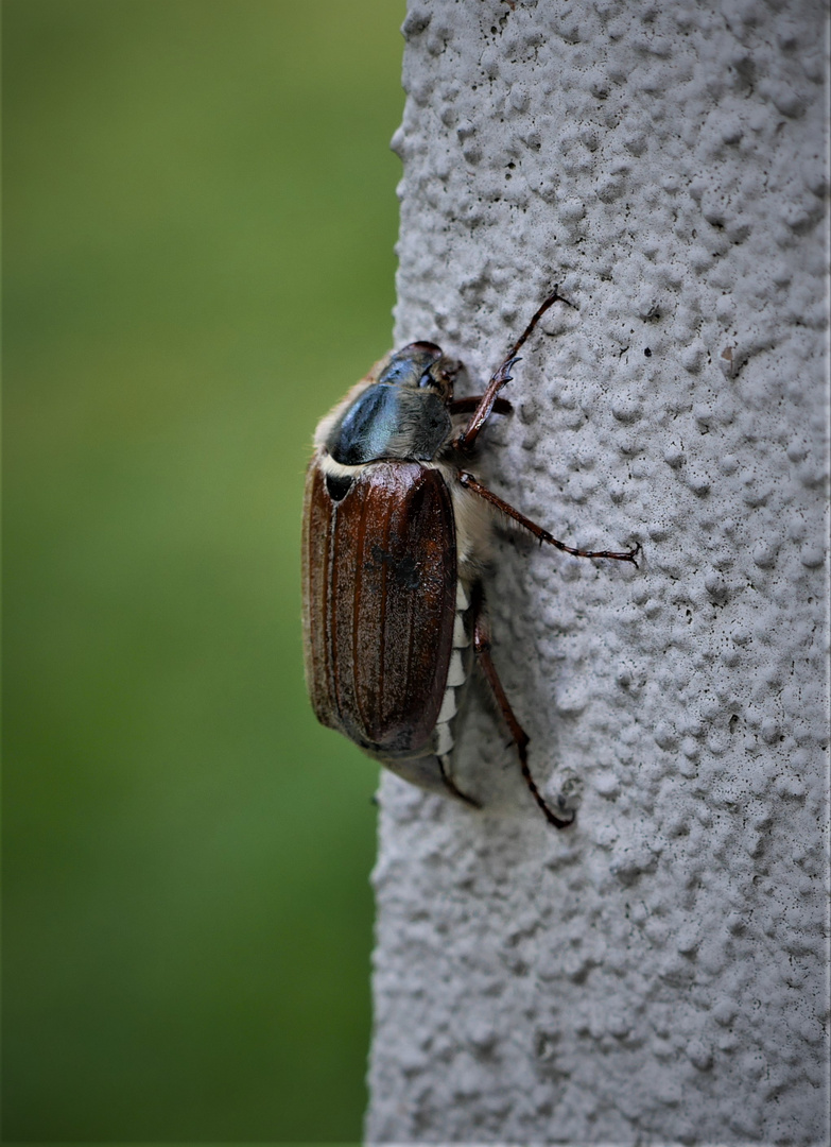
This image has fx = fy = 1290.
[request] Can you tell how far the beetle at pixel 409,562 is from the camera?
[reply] roughly 7.4 centimetres
